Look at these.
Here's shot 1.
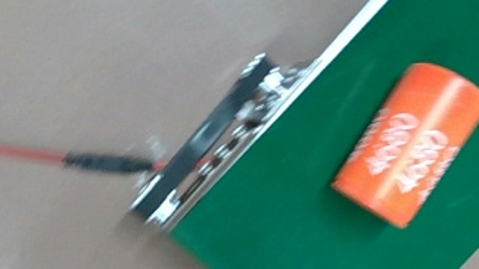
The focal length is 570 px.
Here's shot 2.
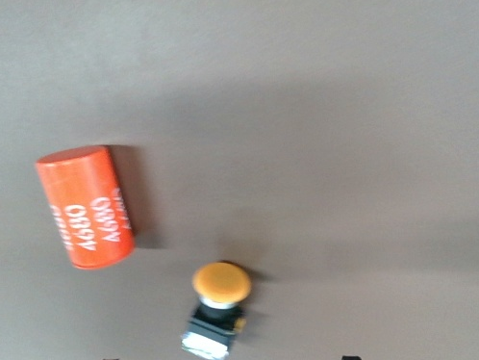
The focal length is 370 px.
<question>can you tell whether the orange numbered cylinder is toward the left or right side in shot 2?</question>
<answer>Left</answer>
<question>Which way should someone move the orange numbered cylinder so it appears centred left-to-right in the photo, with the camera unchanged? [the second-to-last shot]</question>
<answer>Left</answer>
